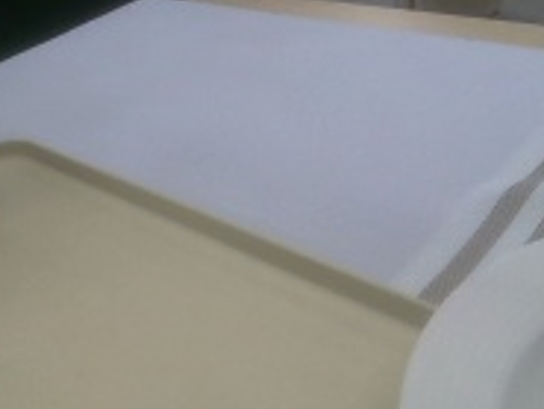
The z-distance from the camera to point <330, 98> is 47.7 centimeters.
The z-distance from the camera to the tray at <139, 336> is 29.3 centimeters.
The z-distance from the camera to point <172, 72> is 55.4 centimeters.
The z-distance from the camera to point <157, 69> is 56.2 centimeters.
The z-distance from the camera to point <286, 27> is 60.8 centimeters.
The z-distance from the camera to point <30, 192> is 40.8 centimeters.
